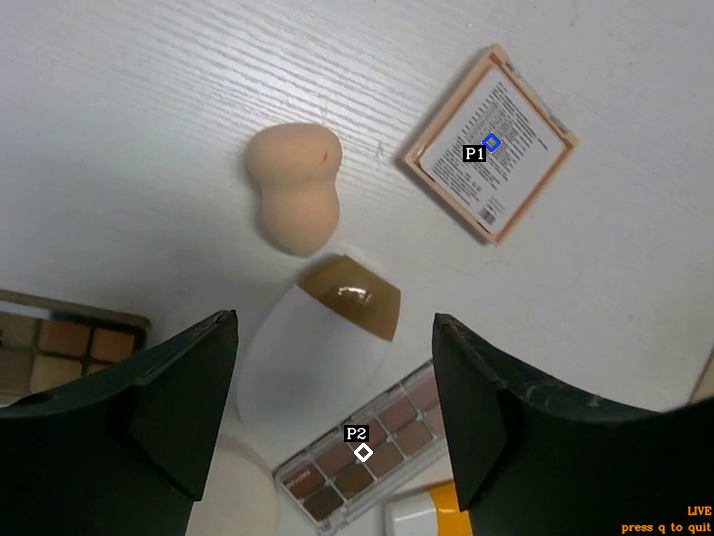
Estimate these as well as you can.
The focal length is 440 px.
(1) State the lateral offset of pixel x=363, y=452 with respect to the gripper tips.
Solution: right by 0.014 m
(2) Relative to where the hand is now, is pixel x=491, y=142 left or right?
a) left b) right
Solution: b) right
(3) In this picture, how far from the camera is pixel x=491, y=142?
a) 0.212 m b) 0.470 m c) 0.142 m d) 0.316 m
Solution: a) 0.212 m
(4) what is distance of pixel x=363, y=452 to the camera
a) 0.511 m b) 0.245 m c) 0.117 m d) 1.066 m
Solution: b) 0.245 m
